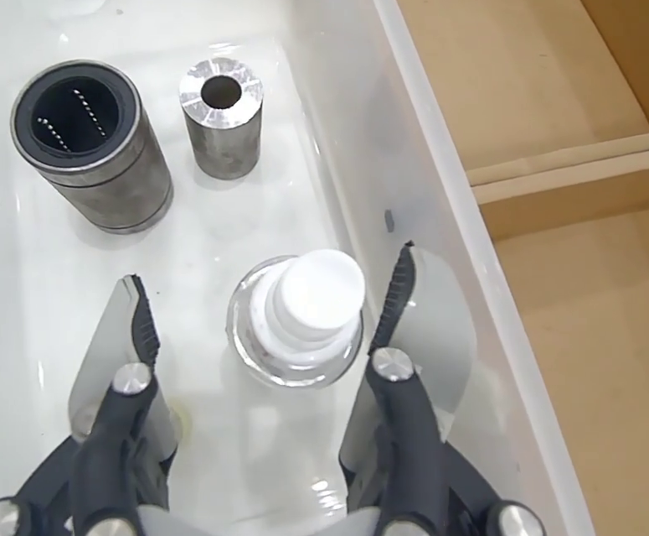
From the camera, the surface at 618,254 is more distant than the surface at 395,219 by 3 inches.
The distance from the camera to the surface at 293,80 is 9 inches.
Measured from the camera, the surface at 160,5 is 8 inches away.
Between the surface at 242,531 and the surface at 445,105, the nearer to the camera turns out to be the surface at 242,531.
